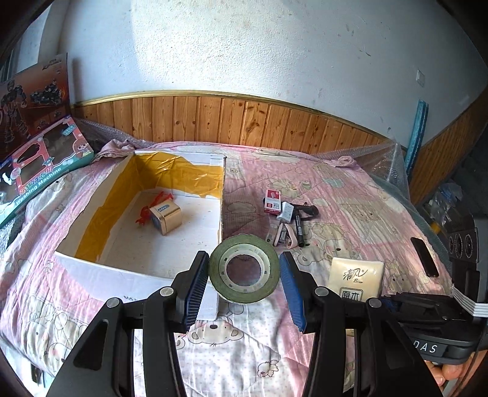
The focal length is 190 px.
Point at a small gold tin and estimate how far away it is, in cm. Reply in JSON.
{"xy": [165, 214], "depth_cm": 34.3}
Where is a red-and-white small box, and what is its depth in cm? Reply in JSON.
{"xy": [272, 205], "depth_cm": 43.4}
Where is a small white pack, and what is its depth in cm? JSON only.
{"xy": [287, 211], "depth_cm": 43.8}
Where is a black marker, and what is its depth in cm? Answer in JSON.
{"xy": [299, 227], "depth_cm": 40.5}
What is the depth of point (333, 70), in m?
0.57
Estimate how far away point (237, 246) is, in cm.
12.5
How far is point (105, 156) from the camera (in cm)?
50.7
